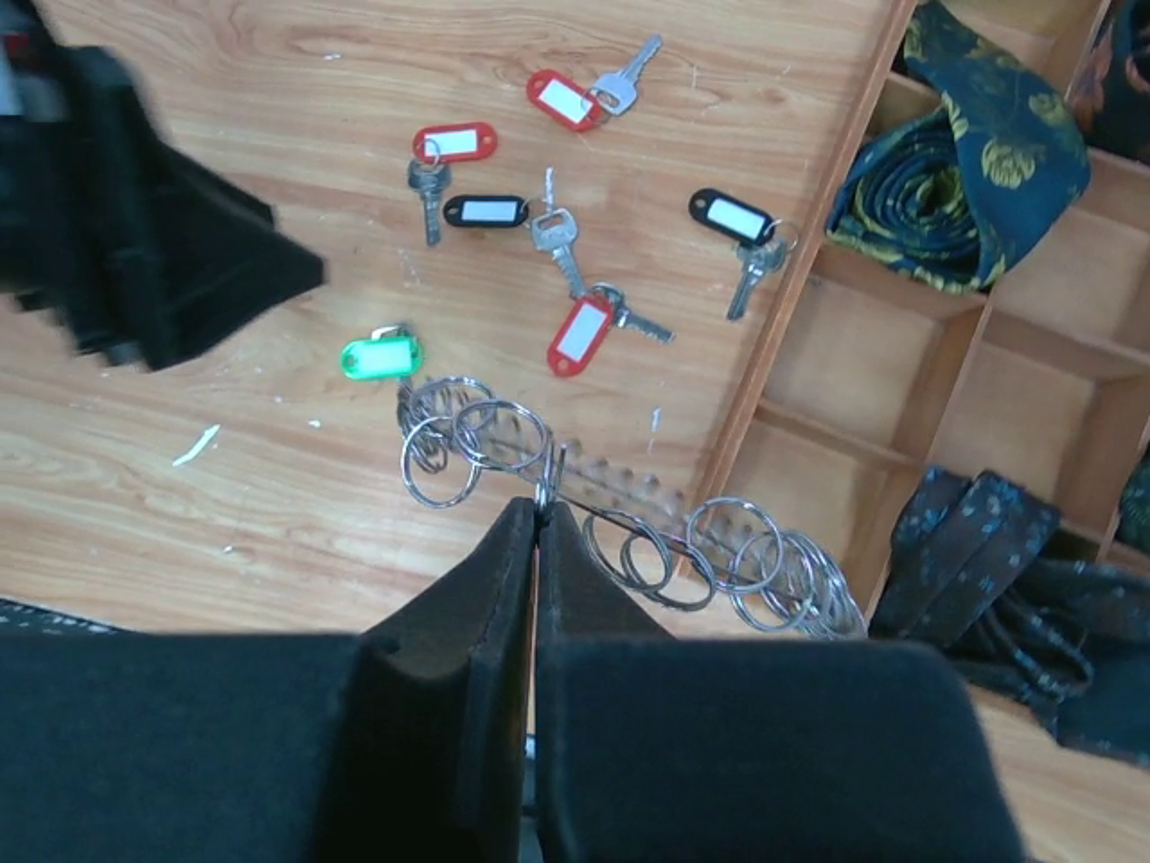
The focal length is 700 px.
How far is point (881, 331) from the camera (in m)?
0.37
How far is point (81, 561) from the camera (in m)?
0.40
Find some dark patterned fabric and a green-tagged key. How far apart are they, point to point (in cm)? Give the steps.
Dark patterned fabric: at (947, 198), depth ≈ 34.0 cm
Green-tagged key: at (389, 355), depth ≈ 38.8 cm
Difference across the image ≈ 29.5 cm
Depth difference = 38.8 - 34.0 = 4.8 cm
Distance = √(difference across the image² + depth difference²) = √(29.5² + 4.8²) = 29.9 cm
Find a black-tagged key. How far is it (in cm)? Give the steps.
Position in the image: (469, 211)
Edge pixels: (442, 211), (529, 211)
Apparent size = 529 - 442 = 87 px
Physical size ≈ 5.0 cm
Distance = focal length × physical size / apparent size = 700 × 5.0 / 87 = 40.2 cm
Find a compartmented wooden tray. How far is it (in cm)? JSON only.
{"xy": [881, 376], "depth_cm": 36.9}
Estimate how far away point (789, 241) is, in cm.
37.9
